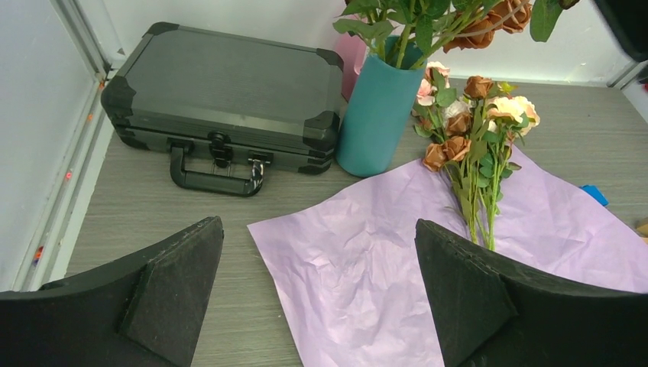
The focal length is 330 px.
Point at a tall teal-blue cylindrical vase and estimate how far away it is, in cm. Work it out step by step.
Pixel: (376, 115)
Edges: (350, 98), (408, 118)
Apparent size = √((408 - 350)² + (118 - 98)²) = 61 px
Actual size ≈ 8.7 cm
Distance from the camera = focal length × actual size / apparent size = 330 × 8.7 / 61 = 47.1 cm
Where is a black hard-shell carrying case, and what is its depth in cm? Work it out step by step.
Pixel: (221, 84)
Edges: (102, 93), (338, 133)
Apparent size = √((338 - 102)² + (133 - 93)²) = 239 px
Actual size ≈ 32.8 cm
Distance from the camera = focal length × actual size / apparent size = 330 × 32.8 / 239 = 45.3 cm
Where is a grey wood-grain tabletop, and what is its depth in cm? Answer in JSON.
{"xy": [153, 206], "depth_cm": 47.8}
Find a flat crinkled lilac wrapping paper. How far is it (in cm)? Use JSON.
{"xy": [367, 260], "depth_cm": 46.7}
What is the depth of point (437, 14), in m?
0.31
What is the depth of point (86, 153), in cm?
53.6
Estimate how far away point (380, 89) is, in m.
0.41
